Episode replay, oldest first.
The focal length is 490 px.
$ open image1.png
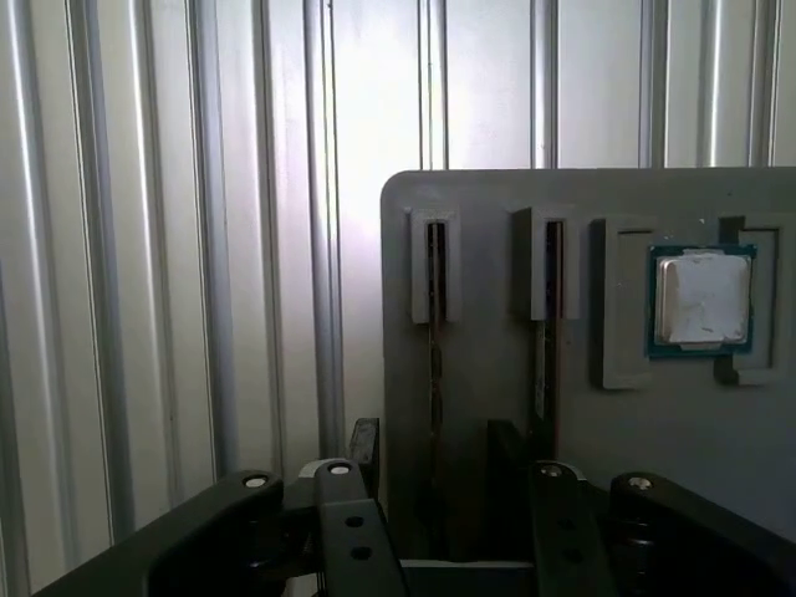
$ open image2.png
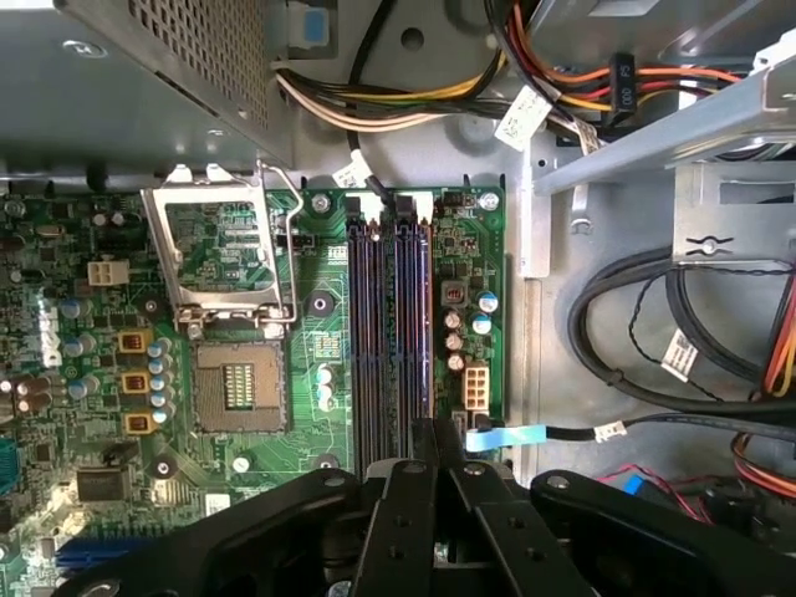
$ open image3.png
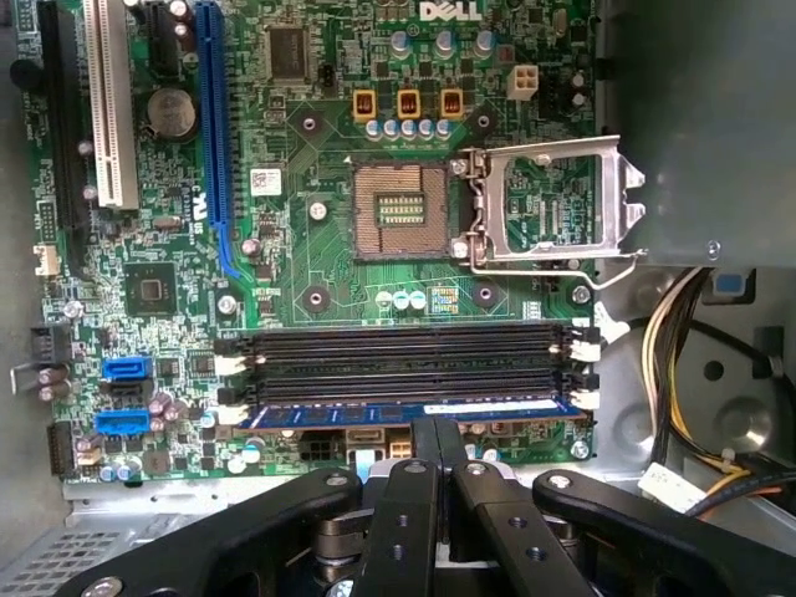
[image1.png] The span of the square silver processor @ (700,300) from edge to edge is 3.2 cm.
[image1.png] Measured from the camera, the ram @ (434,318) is 15.3 cm away.
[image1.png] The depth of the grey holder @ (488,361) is 17.0 cm.
